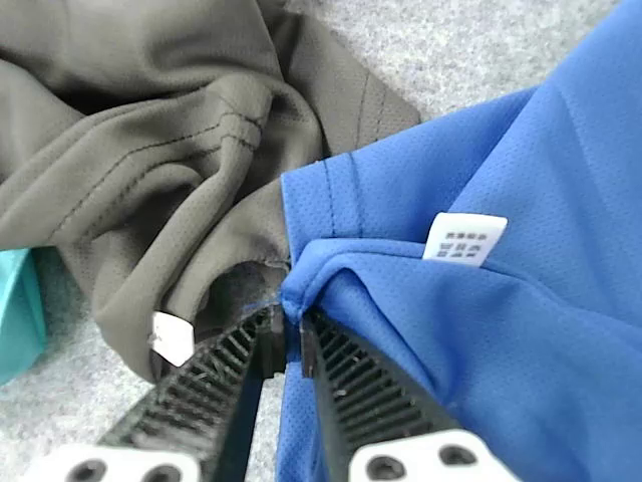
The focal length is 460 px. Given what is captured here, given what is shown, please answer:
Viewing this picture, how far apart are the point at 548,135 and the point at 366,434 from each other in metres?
0.086

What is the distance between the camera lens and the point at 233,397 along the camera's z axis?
0.086 metres

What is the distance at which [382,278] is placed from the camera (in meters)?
0.104

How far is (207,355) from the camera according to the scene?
0.098 m

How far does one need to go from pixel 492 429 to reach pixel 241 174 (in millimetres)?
87

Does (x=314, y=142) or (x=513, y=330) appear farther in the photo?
(x=314, y=142)

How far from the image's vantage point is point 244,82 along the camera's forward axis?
0.118m

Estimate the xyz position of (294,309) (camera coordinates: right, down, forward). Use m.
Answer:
(-0.004, 0.019, 0.115)

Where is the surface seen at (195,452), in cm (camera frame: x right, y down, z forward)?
(-1.8, 3.4, 7.3)

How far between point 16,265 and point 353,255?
10.4cm

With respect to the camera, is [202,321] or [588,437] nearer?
[588,437]

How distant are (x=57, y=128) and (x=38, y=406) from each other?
0.096 metres

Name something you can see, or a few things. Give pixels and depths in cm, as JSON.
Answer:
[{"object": "olive shirt", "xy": [140, 130], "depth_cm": 12.2}, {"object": "blue shirt", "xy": [482, 332], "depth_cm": 10.7}]

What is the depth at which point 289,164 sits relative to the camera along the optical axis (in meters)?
0.127

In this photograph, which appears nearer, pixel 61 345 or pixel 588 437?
pixel 588 437

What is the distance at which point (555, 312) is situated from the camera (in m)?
0.102

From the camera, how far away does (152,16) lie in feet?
0.382

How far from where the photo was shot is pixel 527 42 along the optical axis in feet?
0.434
